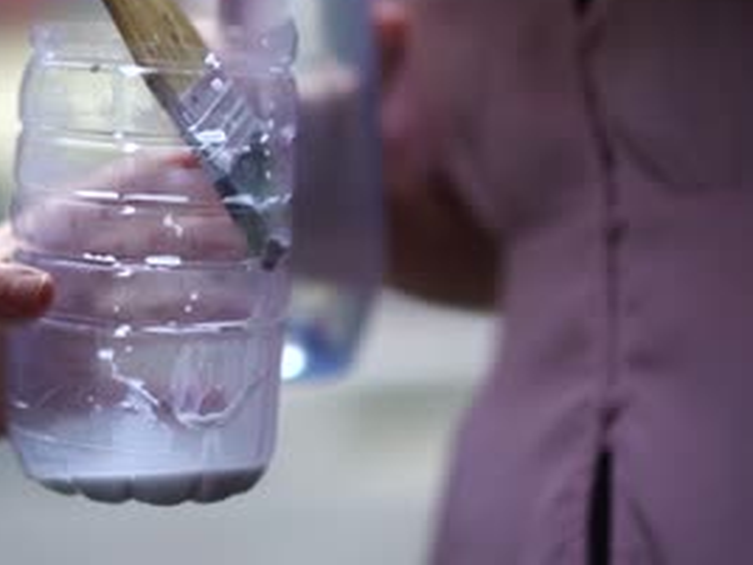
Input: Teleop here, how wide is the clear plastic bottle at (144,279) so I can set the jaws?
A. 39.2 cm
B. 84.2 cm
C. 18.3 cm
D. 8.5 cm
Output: D
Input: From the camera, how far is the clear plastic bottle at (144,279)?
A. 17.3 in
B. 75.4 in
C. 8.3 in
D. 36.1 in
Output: D
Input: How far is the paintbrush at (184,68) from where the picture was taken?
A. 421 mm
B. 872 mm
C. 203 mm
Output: B
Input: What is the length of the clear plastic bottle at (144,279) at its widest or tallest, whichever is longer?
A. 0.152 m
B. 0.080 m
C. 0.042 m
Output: A
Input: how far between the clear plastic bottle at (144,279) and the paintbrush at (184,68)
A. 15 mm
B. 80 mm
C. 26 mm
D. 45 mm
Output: B
